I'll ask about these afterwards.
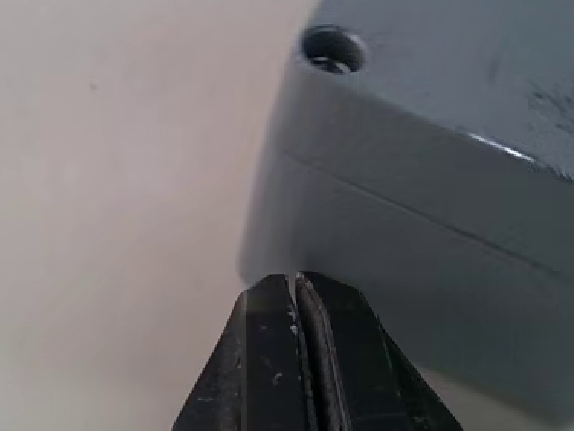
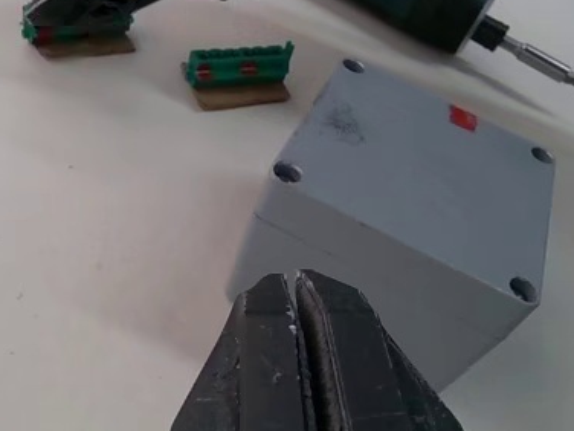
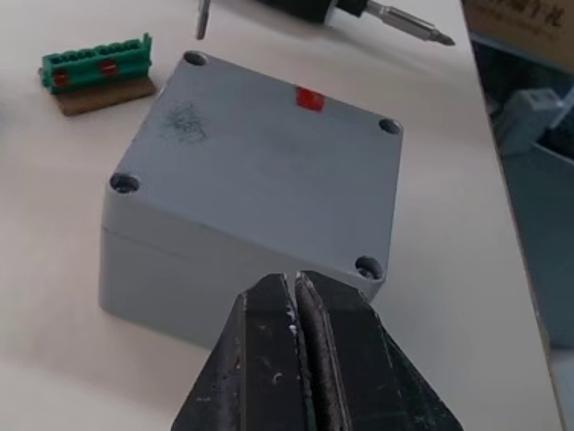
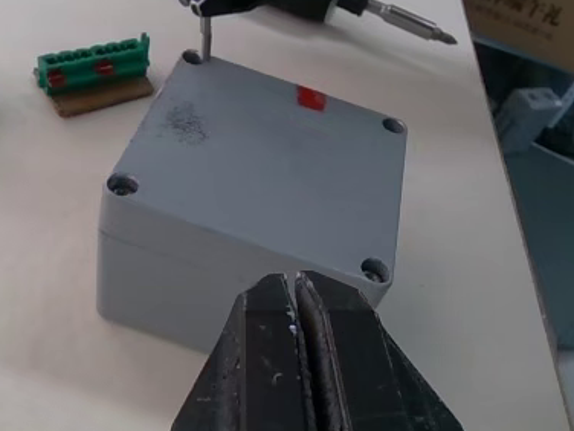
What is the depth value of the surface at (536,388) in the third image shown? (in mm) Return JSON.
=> {"estimate_mm": 233}
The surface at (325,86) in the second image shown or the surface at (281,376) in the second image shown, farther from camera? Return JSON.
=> {"estimate": "surface at (325,86) in the second image shown"}
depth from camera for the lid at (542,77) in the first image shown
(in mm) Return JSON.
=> {"estimate_mm": 73}
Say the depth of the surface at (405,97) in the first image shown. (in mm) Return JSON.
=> {"estimate_mm": 66}
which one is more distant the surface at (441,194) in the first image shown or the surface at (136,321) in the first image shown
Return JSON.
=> {"estimate": "surface at (136,321) in the first image shown"}
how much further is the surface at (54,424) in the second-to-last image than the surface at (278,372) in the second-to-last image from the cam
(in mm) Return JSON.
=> {"estimate_mm": 96}
